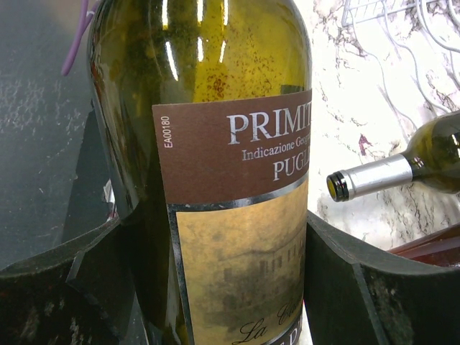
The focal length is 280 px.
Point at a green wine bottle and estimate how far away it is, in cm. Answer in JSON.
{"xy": [202, 82], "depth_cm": 6.8}
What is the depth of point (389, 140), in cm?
31.7
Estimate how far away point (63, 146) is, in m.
0.380
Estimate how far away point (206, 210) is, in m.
0.076
